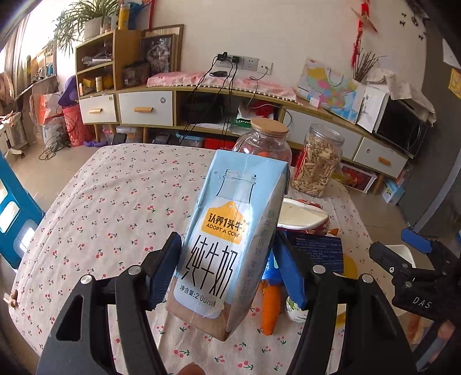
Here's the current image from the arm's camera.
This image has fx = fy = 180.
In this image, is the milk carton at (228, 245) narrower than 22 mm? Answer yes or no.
no
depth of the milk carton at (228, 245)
0.089 m
